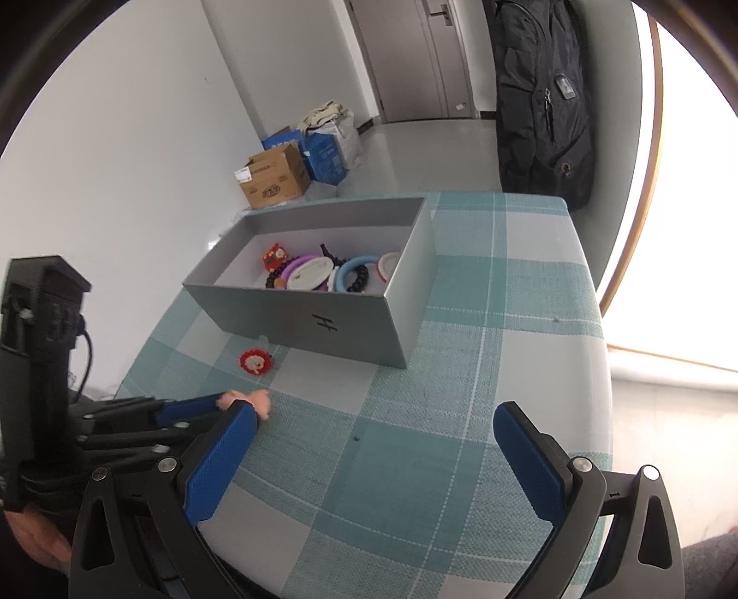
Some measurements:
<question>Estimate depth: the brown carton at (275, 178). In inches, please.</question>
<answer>40.8 in.</answer>
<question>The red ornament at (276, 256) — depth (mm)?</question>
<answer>261 mm.</answer>
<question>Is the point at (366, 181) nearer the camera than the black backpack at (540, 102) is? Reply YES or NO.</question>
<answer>NO.</answer>
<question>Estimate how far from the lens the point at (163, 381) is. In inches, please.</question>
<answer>8.6 in.</answer>
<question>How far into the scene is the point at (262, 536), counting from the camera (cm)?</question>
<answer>12.0 cm.</answer>
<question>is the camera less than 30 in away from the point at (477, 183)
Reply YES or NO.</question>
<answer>NO.</answer>
